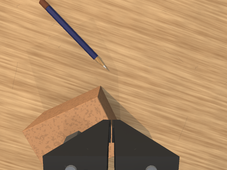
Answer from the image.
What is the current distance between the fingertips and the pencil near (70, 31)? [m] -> About 0.197 m from the pencil near (70, 31).
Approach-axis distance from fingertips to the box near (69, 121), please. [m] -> Still 0.086 m.
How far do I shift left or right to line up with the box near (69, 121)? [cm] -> I'd say 5.7 cm left.
